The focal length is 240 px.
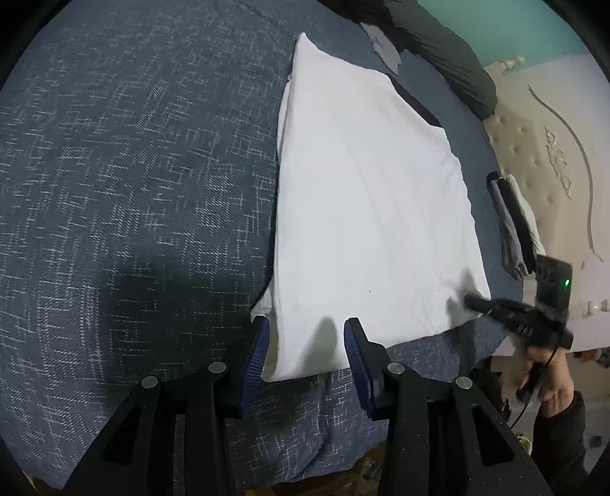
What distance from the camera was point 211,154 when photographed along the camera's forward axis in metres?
0.142

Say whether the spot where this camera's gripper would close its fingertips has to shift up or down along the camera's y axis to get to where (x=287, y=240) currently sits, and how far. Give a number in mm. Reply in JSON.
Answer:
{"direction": "up", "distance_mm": 46}

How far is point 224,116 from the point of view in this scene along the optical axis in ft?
0.492

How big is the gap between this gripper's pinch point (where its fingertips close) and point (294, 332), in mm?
21

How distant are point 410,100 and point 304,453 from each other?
489 mm

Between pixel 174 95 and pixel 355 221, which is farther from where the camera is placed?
pixel 355 221

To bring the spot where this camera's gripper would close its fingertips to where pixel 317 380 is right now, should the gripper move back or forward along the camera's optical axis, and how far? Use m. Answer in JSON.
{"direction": "forward", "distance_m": 0.030}

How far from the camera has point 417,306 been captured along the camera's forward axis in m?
0.234

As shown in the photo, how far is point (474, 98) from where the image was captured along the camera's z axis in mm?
760

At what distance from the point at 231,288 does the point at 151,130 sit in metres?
0.122

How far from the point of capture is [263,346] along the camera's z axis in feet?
0.337

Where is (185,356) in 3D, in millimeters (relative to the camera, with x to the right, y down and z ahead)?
(-70, 58, 115)

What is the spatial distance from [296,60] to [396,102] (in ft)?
0.574

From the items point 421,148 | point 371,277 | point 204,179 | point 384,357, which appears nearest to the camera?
point 384,357

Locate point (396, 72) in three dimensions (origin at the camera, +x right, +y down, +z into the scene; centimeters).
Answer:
(20.9, -42.8, 38.4)

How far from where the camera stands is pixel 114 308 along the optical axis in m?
0.095

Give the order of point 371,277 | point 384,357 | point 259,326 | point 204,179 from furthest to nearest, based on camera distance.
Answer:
point 371,277 → point 204,179 → point 259,326 → point 384,357

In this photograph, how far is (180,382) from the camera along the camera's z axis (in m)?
0.067

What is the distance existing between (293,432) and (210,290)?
119mm

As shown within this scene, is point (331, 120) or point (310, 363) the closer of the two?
point (310, 363)

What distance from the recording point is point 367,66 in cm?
30.4

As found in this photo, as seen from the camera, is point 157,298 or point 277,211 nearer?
point 157,298

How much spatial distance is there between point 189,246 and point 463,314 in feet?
1.222

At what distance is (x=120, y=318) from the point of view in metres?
0.096

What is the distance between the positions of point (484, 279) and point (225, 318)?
0.477m

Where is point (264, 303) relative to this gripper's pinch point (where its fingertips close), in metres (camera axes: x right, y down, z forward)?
(-0.027, -0.005, 0.017)

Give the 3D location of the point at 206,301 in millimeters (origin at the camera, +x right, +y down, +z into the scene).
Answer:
(-59, 26, 128)
